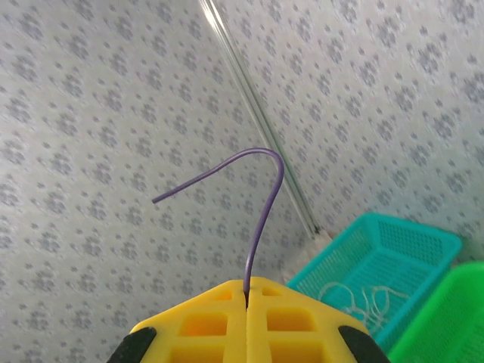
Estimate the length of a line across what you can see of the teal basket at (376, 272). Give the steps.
True size ≈ 25.8 cm
Edges: (338, 236), (425, 300)
Size in pixels = √((425 - 338)² + (300 - 236)²) = 108 px
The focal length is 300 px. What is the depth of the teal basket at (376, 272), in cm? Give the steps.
Distance from the camera = focal length × true size / size in pixels = 300 × 25.8 / 108 = 71.7 cm
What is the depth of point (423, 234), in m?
0.692
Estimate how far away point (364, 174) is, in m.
0.762
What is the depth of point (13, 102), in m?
0.593
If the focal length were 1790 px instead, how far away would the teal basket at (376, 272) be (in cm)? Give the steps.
Distance from the camera = focal length × true size / size in pixels = 1790 × 25.8 / 108 = 427.6 cm
